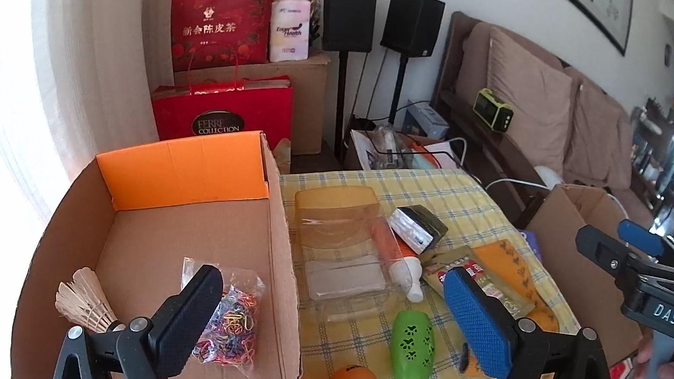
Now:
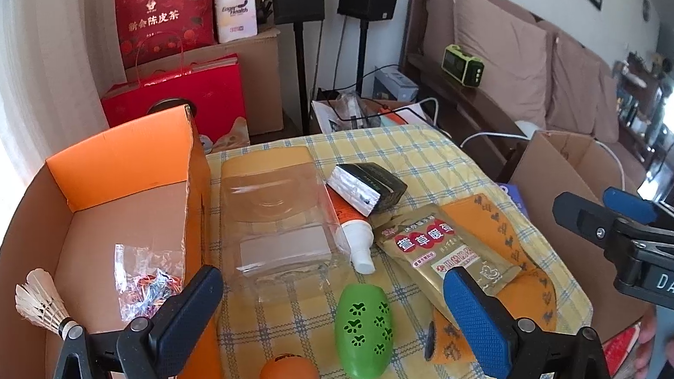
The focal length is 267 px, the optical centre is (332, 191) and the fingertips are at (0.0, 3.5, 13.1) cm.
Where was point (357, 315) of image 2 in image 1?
[410, 335]
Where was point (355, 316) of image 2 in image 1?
[409, 336]
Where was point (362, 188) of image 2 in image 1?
[417, 230]
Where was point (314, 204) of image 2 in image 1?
[369, 237]
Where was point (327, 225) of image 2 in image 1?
[383, 259]
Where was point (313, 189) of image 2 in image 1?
[370, 224]
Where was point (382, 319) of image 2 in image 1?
[428, 339]
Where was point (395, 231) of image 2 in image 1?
[438, 267]
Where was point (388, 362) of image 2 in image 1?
[429, 374]
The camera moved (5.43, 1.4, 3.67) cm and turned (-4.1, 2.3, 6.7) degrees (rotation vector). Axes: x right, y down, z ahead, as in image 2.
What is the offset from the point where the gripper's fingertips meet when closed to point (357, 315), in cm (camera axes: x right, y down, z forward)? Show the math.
In image 1: (410, 335)
Lens distortion: too large to triangulate
Depth by eye ≈ 17.1 cm
Right of the camera ≈ 1.7 cm
Down from the camera ≈ 8.7 cm
Offset = (right, down, depth) - fingertips = (1.7, 8.7, 17.1) - (0.0, 3.5, 13.1) = (1.7, 5.2, 4.0) cm
Would the fingertips close on that exact spot? no
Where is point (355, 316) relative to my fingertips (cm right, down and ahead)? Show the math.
In image 1: (409, 336)
Lens distortion: too large to triangulate
Depth by eye ≈ 17.0 cm
Right of the camera ≈ 1.6 cm
Down from the camera ≈ 8.7 cm
Offset = (right, down, depth) - fingertips = (1.6, 8.7, 17.0) - (0.0, 3.5, 13.1) = (1.6, 5.2, 3.9) cm
Would the fingertips close on that exact spot? no
